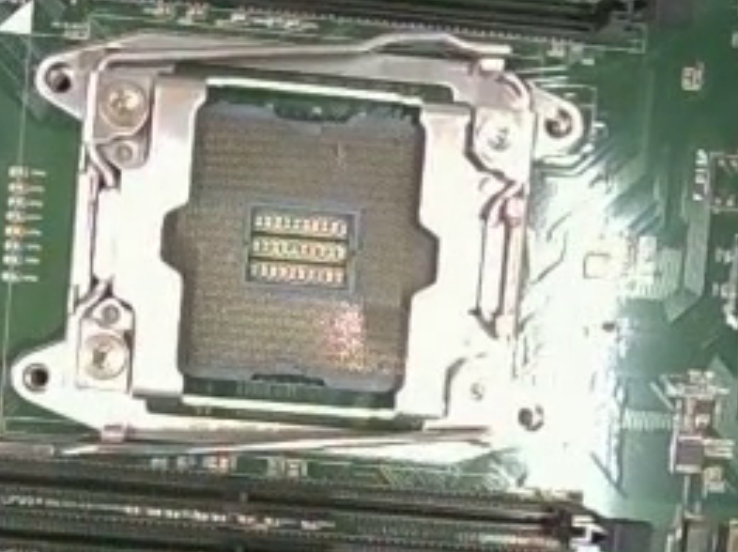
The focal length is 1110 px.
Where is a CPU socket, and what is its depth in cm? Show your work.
Location: (299, 240)
Opposite edges: (295, 47), (299, 430)
Size in the image = √((299 - 295)² + (430 - 47)²) = 383 px
Actual size ≈ 7.2 cm
Distance from the camera = focal length · actual size / size in the image = 1110 · 7.2 / 383 = 20.9 cm
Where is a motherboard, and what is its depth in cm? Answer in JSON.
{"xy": [198, 240], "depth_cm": 20.7}
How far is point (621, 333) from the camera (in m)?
0.213
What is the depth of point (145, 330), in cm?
20.3
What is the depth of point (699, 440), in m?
0.214
